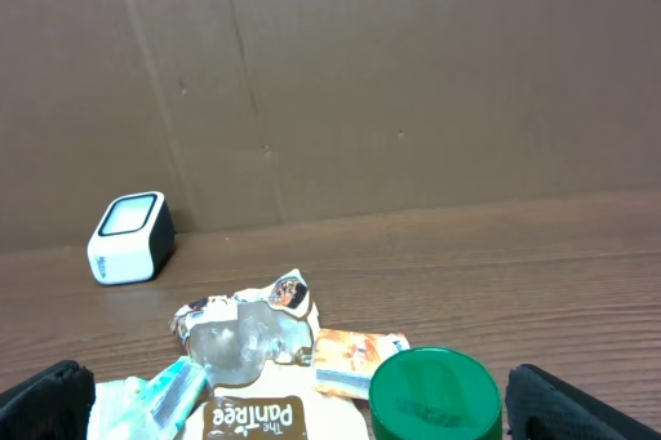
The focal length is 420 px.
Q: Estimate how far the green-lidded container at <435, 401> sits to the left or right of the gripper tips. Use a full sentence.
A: Seen from the wrist camera, the green-lidded container at <435, 401> is offset from the fingertips by 6.4 cm to the right.
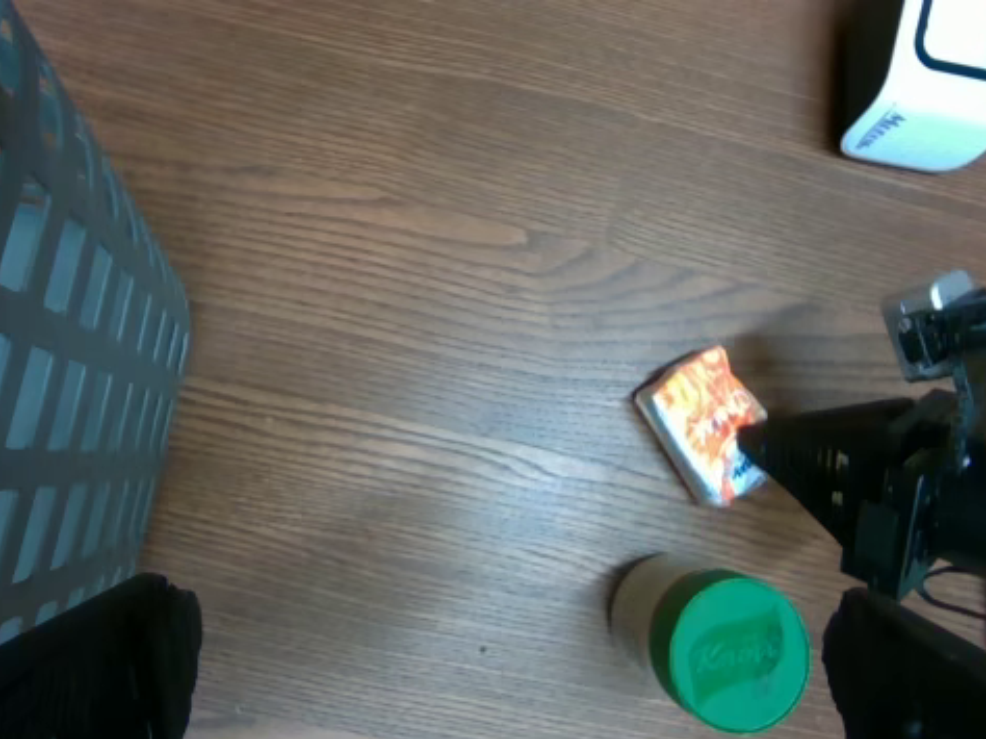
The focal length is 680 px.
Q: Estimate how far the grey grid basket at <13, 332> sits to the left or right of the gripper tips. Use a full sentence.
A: Seen from the wrist camera, the grey grid basket at <13, 332> is offset from the fingertips by 11.3 cm to the left.
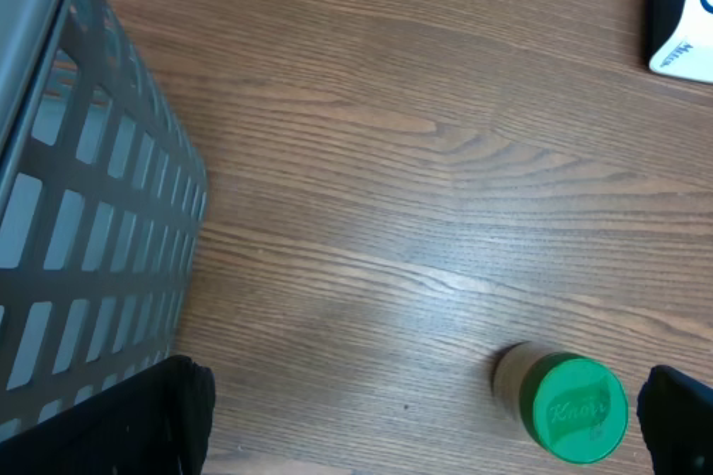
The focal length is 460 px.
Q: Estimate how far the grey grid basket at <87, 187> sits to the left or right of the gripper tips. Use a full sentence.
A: Seen from the wrist camera, the grey grid basket at <87, 187> is offset from the fingertips by 11.2 cm to the left.
